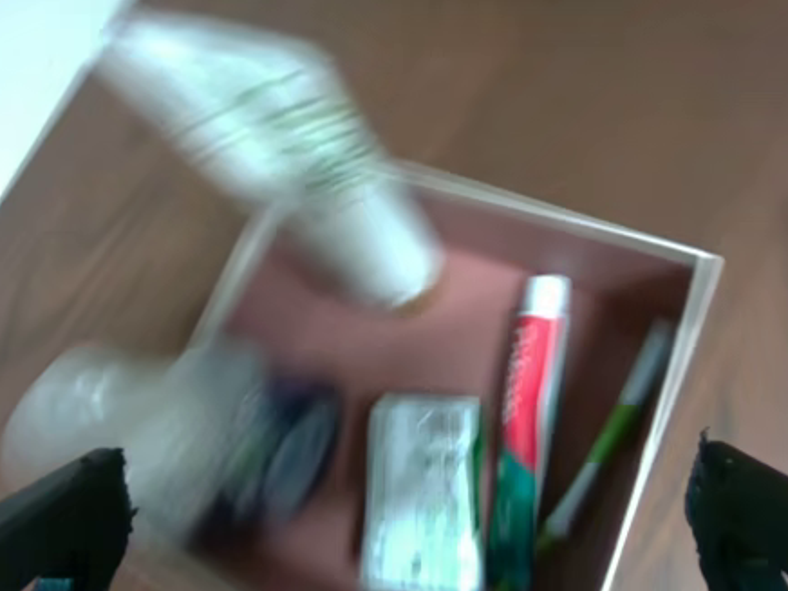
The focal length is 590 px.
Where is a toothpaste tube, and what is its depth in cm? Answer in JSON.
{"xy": [543, 322], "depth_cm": 30.0}
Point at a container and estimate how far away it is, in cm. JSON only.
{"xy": [642, 277], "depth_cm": 25.5}
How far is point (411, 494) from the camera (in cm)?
27.2
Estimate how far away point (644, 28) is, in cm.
35.4
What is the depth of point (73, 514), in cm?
8.0
